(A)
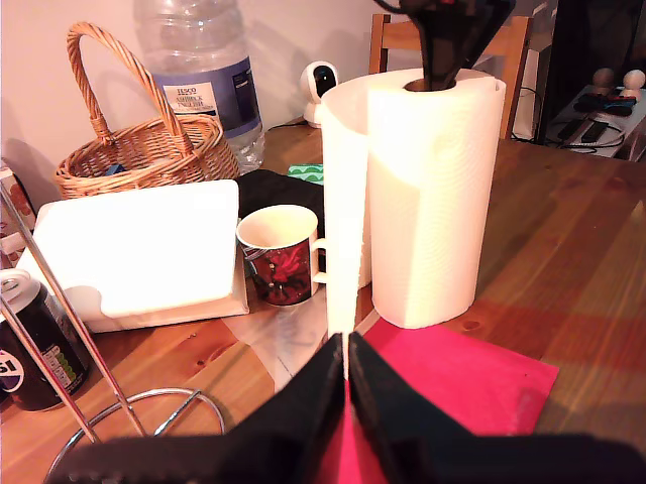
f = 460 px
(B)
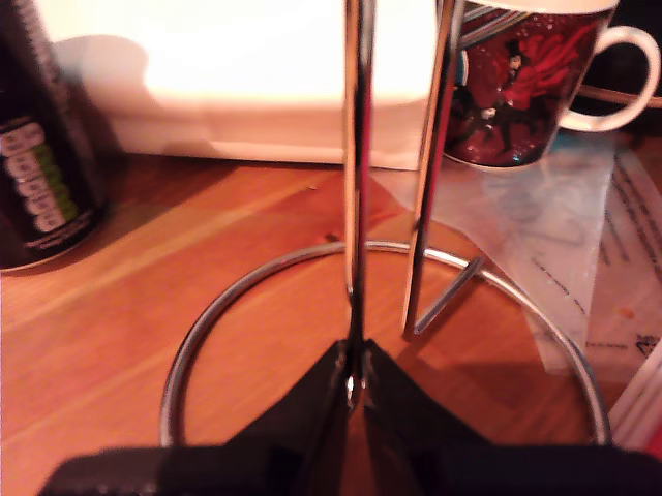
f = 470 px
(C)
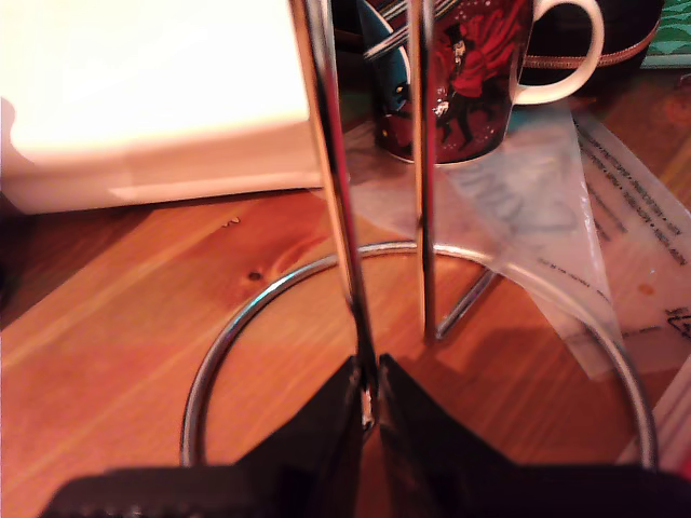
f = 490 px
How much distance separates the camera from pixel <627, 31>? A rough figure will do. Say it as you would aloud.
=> Twenty-five centimetres.
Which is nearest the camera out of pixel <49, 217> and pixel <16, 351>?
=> Pixel <16, 351>.
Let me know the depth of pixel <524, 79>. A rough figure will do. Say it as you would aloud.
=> Twenty-six centimetres.
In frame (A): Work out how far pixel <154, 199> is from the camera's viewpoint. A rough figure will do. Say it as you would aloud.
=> Forty-nine centimetres.
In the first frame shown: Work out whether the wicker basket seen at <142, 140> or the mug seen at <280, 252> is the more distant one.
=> The wicker basket.
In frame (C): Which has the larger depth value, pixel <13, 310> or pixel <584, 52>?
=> Pixel <584, 52>.
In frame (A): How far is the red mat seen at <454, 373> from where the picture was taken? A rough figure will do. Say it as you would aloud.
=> Thirty-eight centimetres.
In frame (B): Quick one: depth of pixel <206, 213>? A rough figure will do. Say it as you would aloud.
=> Twenty-two centimetres.
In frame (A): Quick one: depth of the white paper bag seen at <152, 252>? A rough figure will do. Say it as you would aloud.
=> Forty-five centimetres.
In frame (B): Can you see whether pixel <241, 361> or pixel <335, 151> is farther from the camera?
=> Pixel <335, 151>.
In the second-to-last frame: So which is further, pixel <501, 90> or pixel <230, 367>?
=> Pixel <501, 90>.
